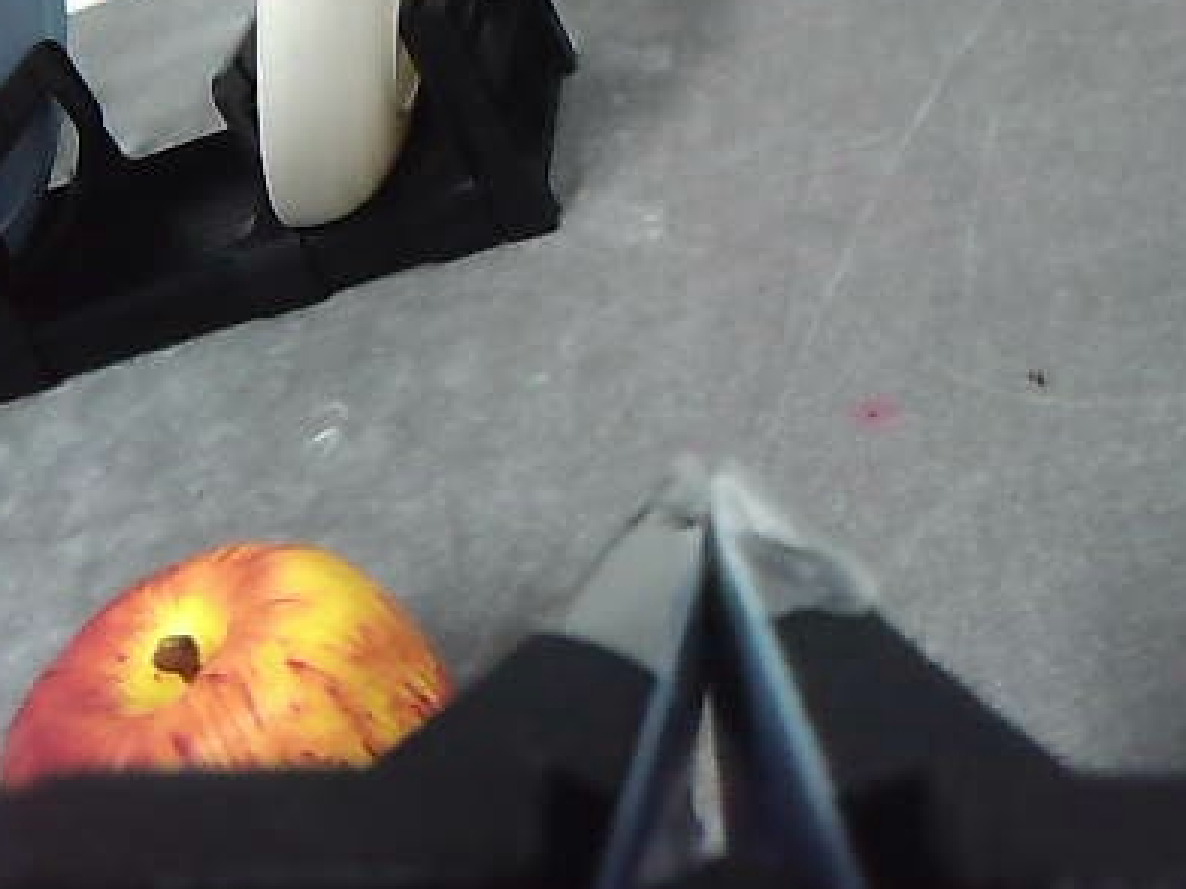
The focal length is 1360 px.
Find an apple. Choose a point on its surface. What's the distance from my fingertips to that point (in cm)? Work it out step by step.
Where the fingertips would meet: at (709, 507), depth ≈ 13.4 cm
Apple: at (252, 654), depth ≈ 22.2 cm
Forward = object depth - fingertip depth = 22.2 - 13.4 = 8.8 cm
Right of the fingertips ≈ -7.4 cm
Down from the fingertips ≈ 4.1 cm
Distance = √(forward² + right² + down²) = √(8.8² + (-7.4)² + 4.1²) = 12.2 cm
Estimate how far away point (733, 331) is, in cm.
35.4
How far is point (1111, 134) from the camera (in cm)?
36.2
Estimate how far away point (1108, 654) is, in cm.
24.2
